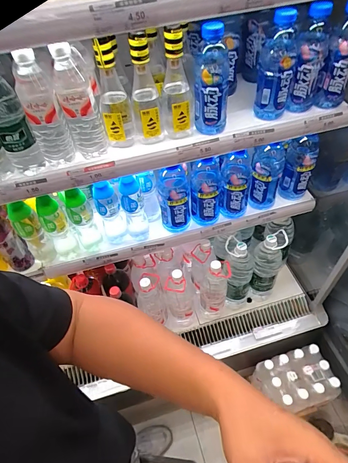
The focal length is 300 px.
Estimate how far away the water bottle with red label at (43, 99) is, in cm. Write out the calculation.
Endpoints: (16, 50), (64, 164)
True size ≈ 23.5 cm
Size in the image = √((64 − 16)² + (164 − 50)²) = 124 px
Distance from the camera = focal length × true size ÷ size in the image = 300 × 23.5 ÷ 124 = 56.9 cm
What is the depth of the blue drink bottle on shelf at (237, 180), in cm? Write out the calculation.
Endpoints: (235, 151), (235, 217)
True size ≈ 19.1 cm
Size in the image = 217 − 151 = 66 px
Distance from the camera = focal length × true size ÷ size in the image = 300 × 19.1 ÷ 66 = 86.8 cm
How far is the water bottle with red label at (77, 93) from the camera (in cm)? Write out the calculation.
Endpoints: (65, 41), (88, 158)
True size ≈ 22.4 cm
Size in the image = √((88 − 65)² + (158 − 41)²) = 119 px
Distance from the camera = focal length × true size ÷ size in the image = 300 × 22.4 ÷ 119 = 56.5 cm
